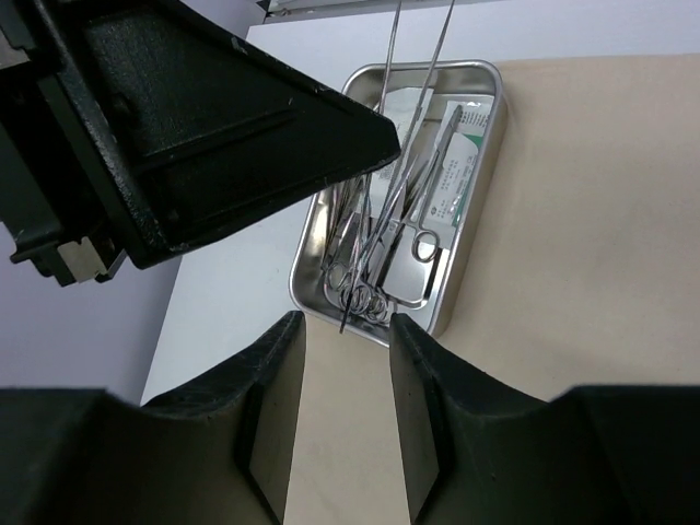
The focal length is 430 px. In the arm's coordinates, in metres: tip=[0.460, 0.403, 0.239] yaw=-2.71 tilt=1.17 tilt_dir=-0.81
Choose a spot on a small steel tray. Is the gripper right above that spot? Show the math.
Small steel tray: pixel (465, 79)
Spot straight below the gripper: (522, 331)
Gap right in the picture ≈ -0.026 m
Gap up in the picture ≈ 0.209 m
Picture right, in the arm's axes = (cos(yaw), sin(yaw)) = (cos(-2.71), sin(-2.71)) = (-0.908, -0.418)
Picture up, in the arm's axes = (-sin(yaw), cos(yaw)) = (0.418, -0.908)
Move = gap right × picture right + gap up × picture up = -0.026 × (-0.908, -0.418) + 0.209 × (0.418, -0.908) = (0.111, -0.179) m
Goal = tip + move = (0.460, 0.403) + (0.111, -0.179) = (0.571, 0.224) m
Length of the move = √(0.111² + (-0.179)²) = 0.211 m
Lined up (within 0.02 m)? 0.211 ≥ 0.02, so no
